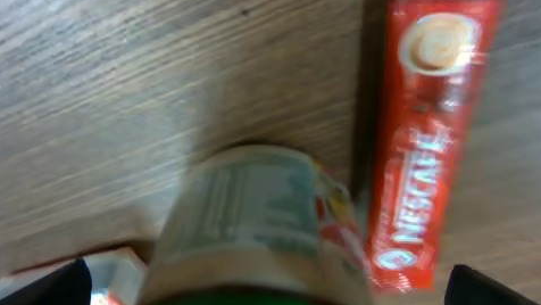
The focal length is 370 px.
estimated 3D distance, the sachet at x=437, y=113 to the point at x=341, y=108: 2.9 cm
camera-to-sachet at x=437, y=113 distance: 10.7 cm
the jar at x=255, y=249 camera range: 8.5 cm
depth to the point at x=475, y=296: 8.3 cm
the point at x=315, y=16 range from camera: 10.6 cm
the point at x=264, y=181 distance from lens: 10.8 cm
